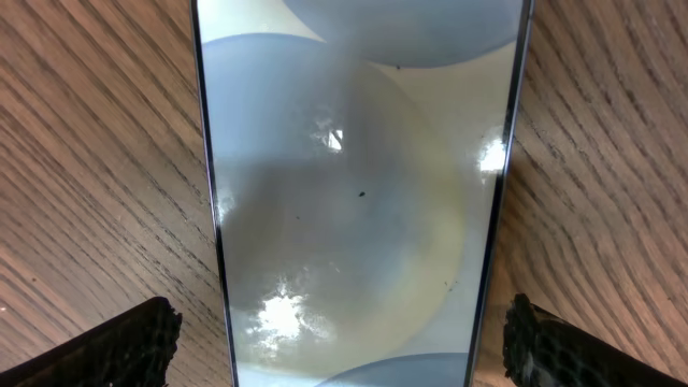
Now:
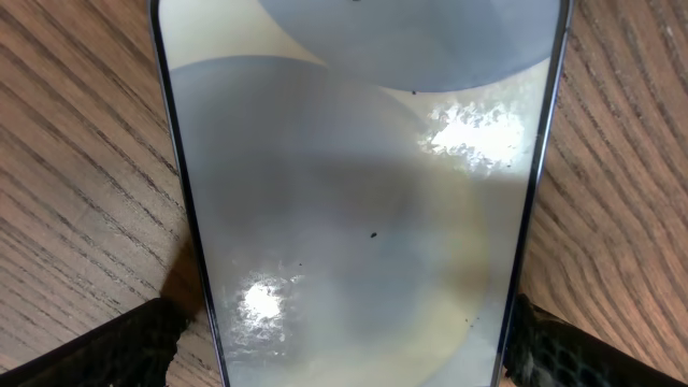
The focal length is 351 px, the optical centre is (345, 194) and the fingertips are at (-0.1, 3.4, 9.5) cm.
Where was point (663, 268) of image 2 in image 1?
[641, 252]
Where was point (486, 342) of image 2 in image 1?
[464, 307]
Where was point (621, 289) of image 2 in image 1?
[601, 272]
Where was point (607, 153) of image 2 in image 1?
[581, 135]
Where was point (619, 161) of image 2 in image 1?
[592, 144]
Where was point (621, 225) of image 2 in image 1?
[598, 206]
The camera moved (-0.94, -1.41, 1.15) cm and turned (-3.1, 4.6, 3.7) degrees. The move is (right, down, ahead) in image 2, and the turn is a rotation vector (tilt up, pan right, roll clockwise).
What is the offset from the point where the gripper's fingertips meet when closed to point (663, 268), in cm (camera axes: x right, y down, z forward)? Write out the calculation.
In image 1: (641, 252)
Lens distortion: small
Corrected for the turn = (641, 252) rotated by (3.1, -4.6, -3.7) degrees = (597, 213)
Disparity in x = 597 − 663 = -66 px
Pixels from centre = 597 − 345 = 252 px
Depth = (focal length × move right − pixels from centre × move ahead) / disparity = (351 × (-0.94) − 252 × 1.15) / (-66) = (-329.94 − 289.8) / (-66) = -619.74 / (-66) = 9.4 cm
Right of the camera ≈ 8.7 cm
Down from the camera ≈ 2.0 cm
From the fingertips = (right, down, depth) − fingertips = (8.7, 2.0, 9.4) − (-0.1, 3.4, 9.5) = (8.8, -1.4, -0.1) cm
Is that point where the fingertips would close? no
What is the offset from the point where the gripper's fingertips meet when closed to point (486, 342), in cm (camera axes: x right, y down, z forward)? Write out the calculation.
In image 1: (464, 307)
Lens distortion: small
Corrected for the turn = (464, 307) rotated by (3.1, -4.6, -3.7) degrees = (438, 277)
Disparity in y = 277 − 342 = -65 px
Pixels from centre = 277 − 194 = 83 px
Depth = (focal length × move down − pixels from centre × move ahead) / disparity = (351 × (-1.41) − 83 × 1.15) / (-65) = (-494.91 − 95.45) / (-65) = -590.36 / (-65) = 9.1 cm
Right of the camera = (x − centre x) × depth / focal length = (486 − 345) × 9.1 / 351 = 3.7 cm
Down from the camera = (y − centre y) × depth / focal length = (342 − 194) × 9.1 / 351 = 3.8 cm
From the fingertips = (right, down, depth) − fingertips = (3.7, 3.8, 9.1) − (-0.1, 3.4, 9.5) = (3.8, 0.4, -0.4) cm
Is that point where the fingertips would close? maybe
